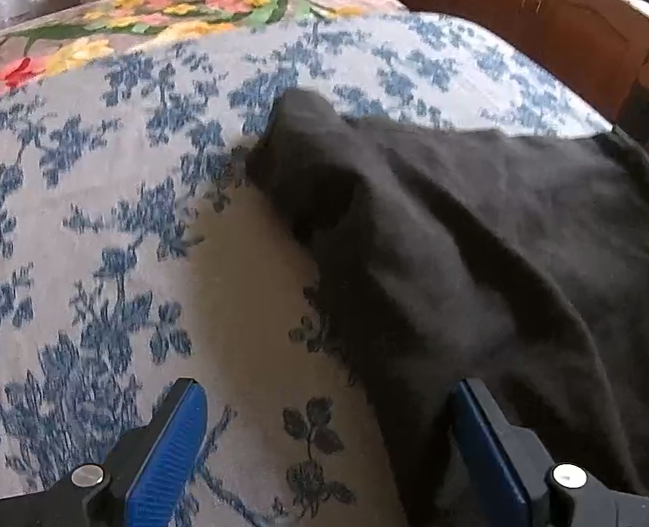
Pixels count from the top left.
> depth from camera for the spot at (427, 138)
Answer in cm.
20.7 centimeters
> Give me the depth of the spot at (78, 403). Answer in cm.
12.2 centimeters
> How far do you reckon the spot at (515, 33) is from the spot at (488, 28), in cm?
11.4 centimeters
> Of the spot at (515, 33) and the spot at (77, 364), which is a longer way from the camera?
the spot at (515, 33)
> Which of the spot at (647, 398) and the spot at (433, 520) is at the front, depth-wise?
the spot at (433, 520)
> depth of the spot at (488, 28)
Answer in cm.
129.0 centimeters
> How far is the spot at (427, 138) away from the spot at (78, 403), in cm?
18.4 centimeters
